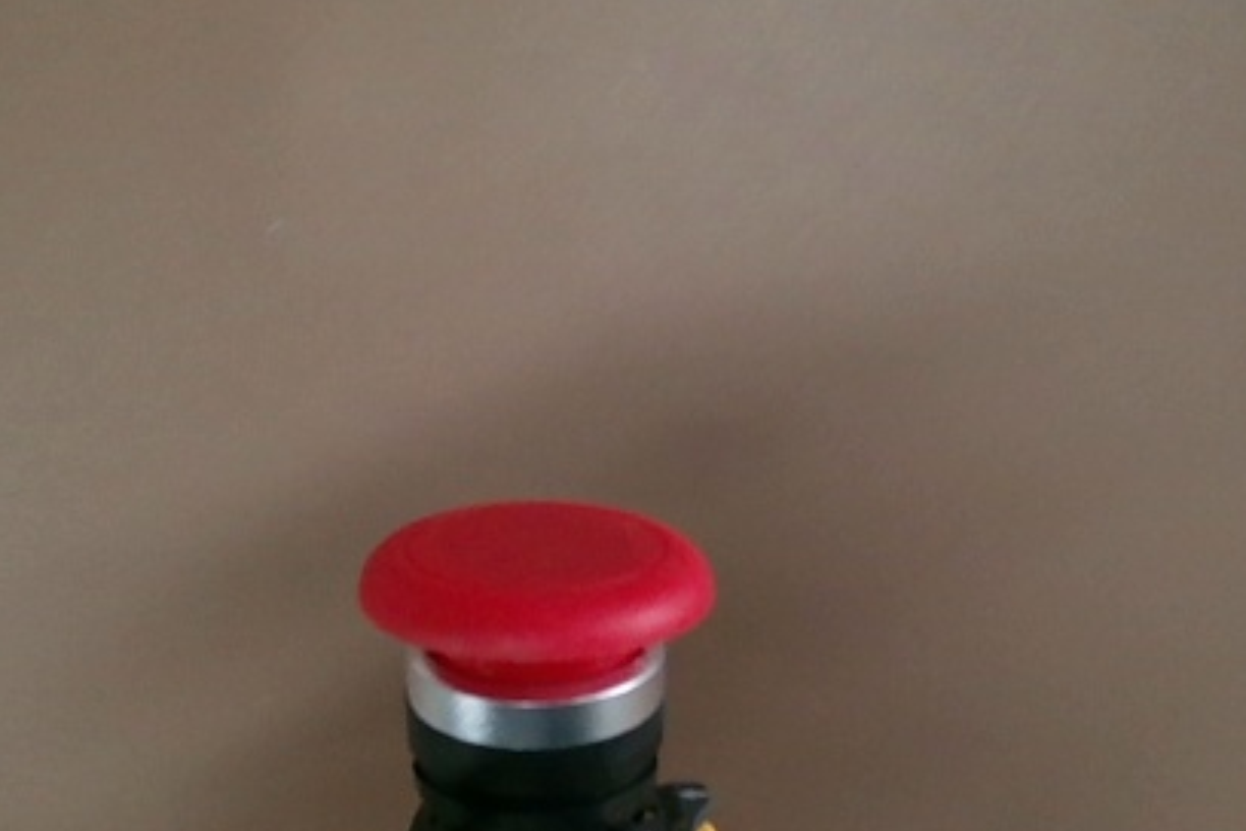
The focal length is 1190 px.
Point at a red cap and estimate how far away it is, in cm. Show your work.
Pixel: (535, 600)
Opposite edges: (361, 600), (710, 600)
Apparent size = 710 − 361 = 349 px
Real size ≈ 3.7 cm
Depth = focal length × real size ÷ apparent size = 1190 × 3.7 ÷ 349 = 12.6 cm
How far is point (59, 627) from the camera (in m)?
0.417
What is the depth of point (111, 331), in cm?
39.2
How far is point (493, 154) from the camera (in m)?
0.373
